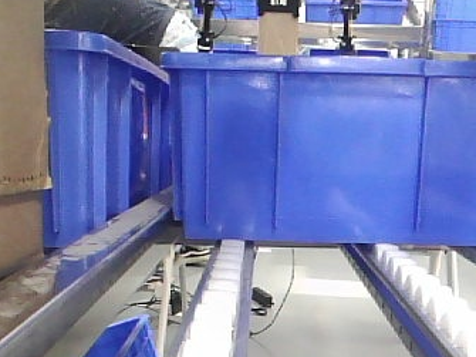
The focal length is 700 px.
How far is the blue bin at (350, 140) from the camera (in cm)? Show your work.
Physical size ≈ 17.4 cm
Opposite edges: (348, 242), (353, 57)
Apparent size = √((353 − 348)² + (242 − 57)²) = 185 px
Distance = focal length × physical size / apparent size = 700 × 17.4 / 185 = 65.8 cm
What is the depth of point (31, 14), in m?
0.47
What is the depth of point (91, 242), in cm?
57.1
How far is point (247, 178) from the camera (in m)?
0.66
